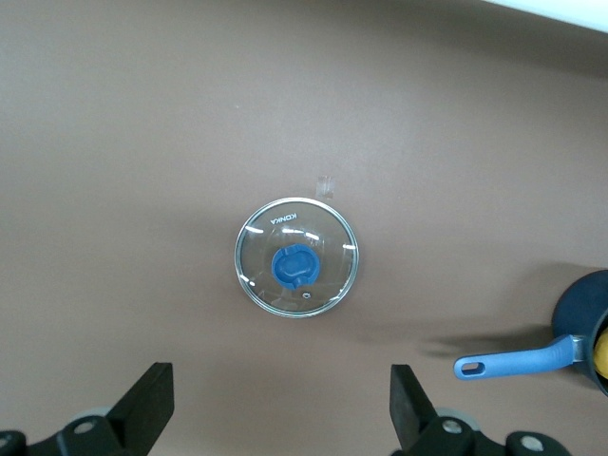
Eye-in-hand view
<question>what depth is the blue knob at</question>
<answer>approx. 18.4 inches</answer>
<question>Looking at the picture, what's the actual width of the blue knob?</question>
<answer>approx. 2.4 inches</answer>
